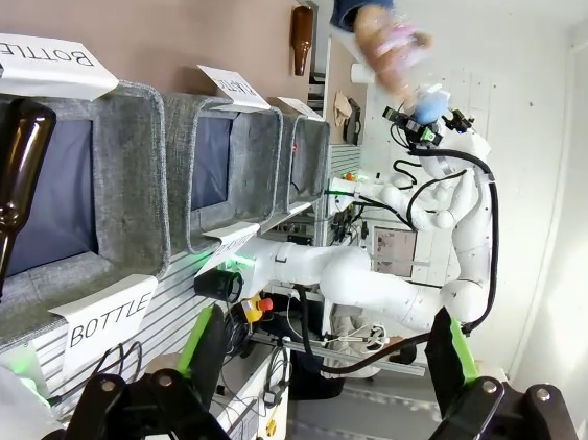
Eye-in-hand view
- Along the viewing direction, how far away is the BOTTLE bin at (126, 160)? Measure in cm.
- About 44 cm.
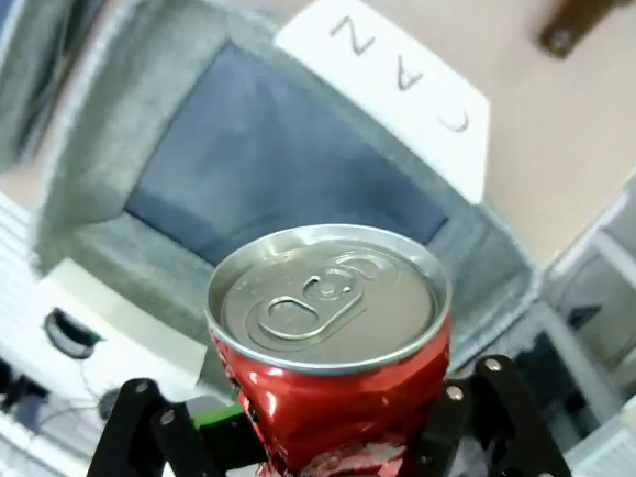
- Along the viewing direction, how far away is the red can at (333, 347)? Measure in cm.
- About 10 cm.
